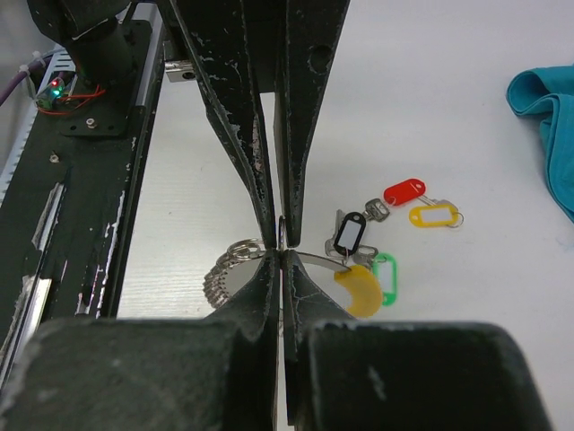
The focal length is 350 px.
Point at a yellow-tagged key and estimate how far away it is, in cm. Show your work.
Position in the image: (433, 215)
Edge pixels: (409, 218), (457, 213)
Size in pixels = sqrt((457 - 409)^2 + (218 - 213)^2) = 48 px
Actual size ≈ 4.9 cm
Depth = focal length * actual size / size in pixels = 350 * 4.9 / 48 = 35.7 cm
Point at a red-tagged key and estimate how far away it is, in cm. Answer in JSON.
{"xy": [407, 190], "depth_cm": 35.8}
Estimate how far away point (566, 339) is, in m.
0.30
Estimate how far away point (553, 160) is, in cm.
35.8
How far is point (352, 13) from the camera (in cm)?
49.8
